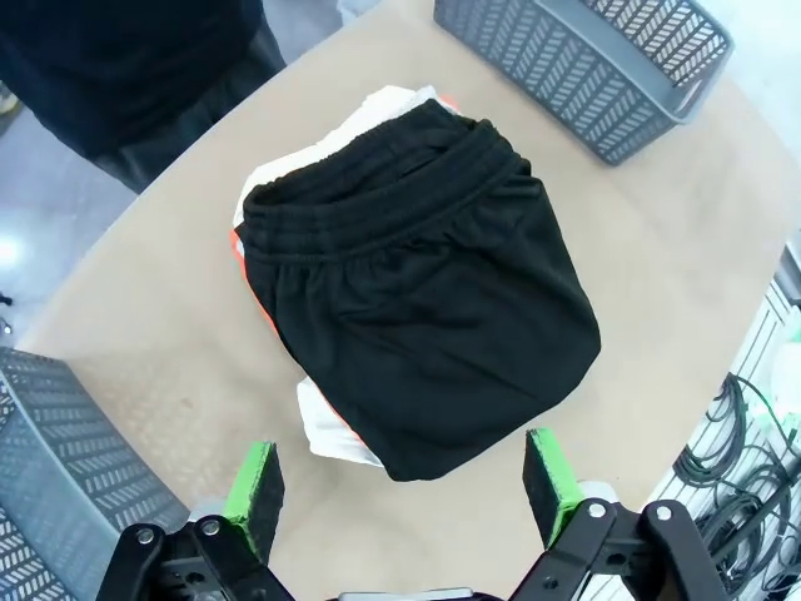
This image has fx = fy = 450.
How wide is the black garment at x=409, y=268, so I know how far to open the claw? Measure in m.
0.184 meters
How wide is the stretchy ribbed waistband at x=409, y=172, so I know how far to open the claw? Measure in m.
0.061 meters
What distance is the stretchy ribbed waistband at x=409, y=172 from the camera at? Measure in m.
0.247 meters
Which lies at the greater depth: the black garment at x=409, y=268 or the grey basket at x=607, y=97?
the grey basket
